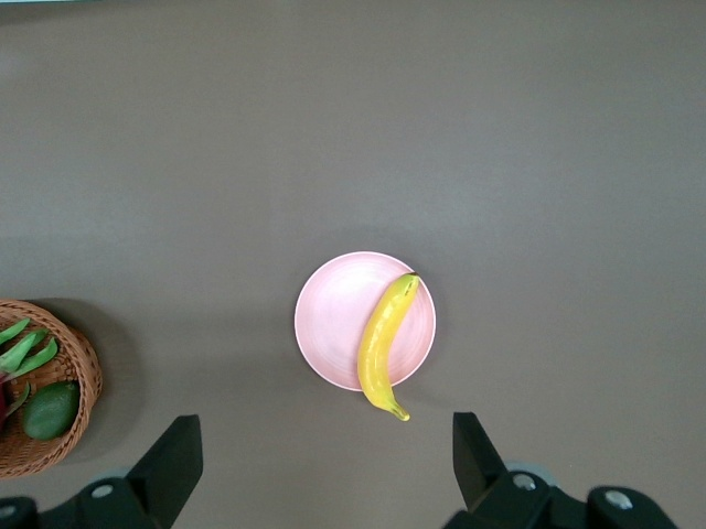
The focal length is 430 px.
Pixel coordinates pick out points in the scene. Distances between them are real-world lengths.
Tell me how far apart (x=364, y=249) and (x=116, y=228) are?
0.369 metres

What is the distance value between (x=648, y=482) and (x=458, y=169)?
1.749ft

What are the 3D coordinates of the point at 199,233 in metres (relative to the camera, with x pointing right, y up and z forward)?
(-0.230, 0.049, 0.624)

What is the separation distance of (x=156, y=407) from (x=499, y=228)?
571mm

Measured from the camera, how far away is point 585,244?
23.81 inches

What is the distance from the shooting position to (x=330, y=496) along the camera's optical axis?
635 millimetres

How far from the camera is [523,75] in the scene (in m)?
0.598

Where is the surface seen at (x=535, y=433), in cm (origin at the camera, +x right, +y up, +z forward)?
(26.2, -24.5, 61.9)

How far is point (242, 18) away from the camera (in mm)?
608

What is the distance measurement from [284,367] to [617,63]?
0.642 metres

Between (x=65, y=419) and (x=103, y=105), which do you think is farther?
(x=103, y=105)

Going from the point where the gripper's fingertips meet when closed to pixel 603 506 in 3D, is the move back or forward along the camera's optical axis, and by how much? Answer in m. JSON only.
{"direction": "back", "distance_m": 0.071}

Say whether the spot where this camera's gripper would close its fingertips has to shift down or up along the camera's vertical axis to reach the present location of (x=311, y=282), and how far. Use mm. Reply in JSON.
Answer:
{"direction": "up", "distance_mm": 36}

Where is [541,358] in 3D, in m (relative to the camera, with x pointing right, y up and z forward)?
(0.268, -0.134, 0.614)

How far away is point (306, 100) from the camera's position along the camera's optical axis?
0.610 meters

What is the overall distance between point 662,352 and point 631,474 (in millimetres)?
185

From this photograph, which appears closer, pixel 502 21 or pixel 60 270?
pixel 502 21

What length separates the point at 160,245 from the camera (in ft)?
2.057

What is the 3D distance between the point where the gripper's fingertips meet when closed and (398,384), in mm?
479

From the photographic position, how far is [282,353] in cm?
62.8

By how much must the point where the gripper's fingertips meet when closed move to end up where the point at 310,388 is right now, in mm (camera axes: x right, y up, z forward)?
(-56, -121, 465)

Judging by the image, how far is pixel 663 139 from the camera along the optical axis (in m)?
0.594

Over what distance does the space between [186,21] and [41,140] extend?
0.279m

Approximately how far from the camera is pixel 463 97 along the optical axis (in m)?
0.602
